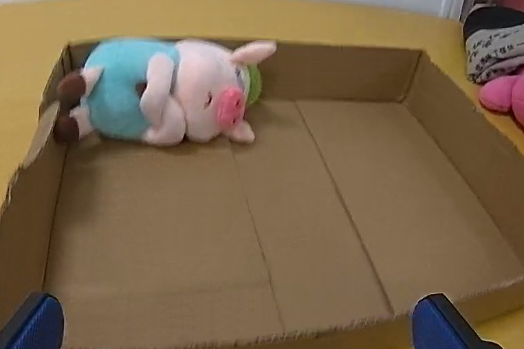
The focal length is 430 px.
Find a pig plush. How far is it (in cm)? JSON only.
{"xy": [139, 91], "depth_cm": 38.2}
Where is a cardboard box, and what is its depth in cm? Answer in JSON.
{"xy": [296, 249], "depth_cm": 34.7}
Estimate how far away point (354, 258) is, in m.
0.343
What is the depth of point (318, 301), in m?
0.307
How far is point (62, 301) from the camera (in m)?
0.283
